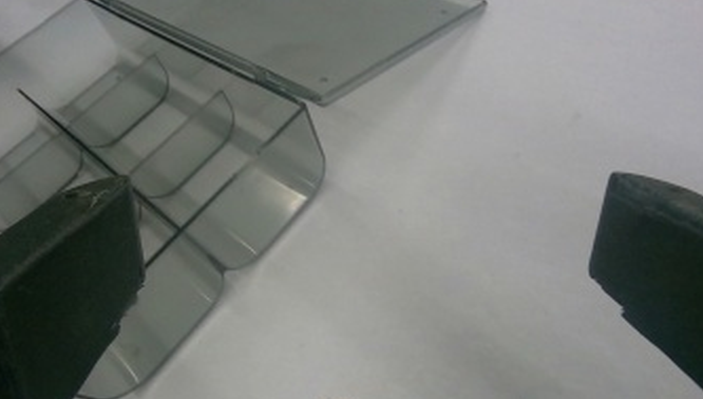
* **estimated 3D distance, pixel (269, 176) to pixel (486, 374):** 5 in
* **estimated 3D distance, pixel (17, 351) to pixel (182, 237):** 6 in
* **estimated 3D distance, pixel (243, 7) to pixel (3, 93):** 6 in
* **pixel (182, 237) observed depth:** 8 in
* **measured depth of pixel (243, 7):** 11 in
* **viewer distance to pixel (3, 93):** 9 in
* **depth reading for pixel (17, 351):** 2 in
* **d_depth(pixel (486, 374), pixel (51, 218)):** 3 in
